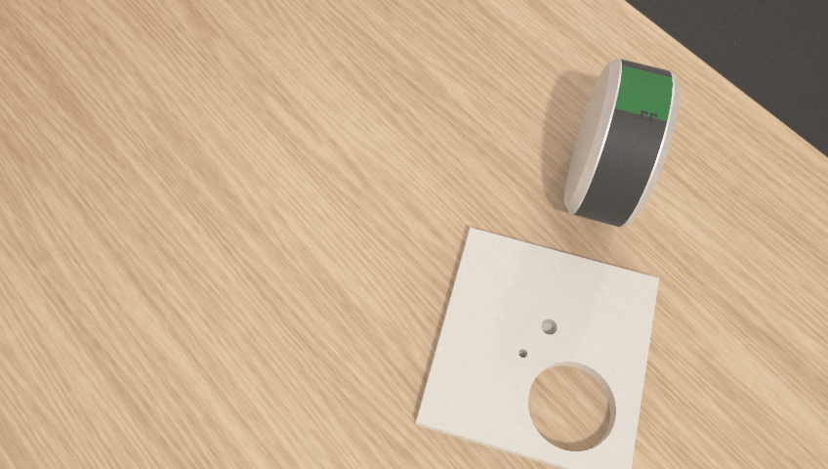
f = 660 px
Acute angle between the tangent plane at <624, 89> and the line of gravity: 87 degrees
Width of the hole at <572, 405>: 44mm
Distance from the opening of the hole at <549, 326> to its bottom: 7mm
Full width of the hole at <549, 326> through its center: 8mm
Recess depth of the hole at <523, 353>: 6mm
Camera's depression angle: 67 degrees
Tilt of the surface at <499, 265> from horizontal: 0 degrees
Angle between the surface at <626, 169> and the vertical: 43 degrees
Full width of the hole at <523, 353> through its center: 5mm
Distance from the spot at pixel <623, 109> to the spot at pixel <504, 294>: 112mm
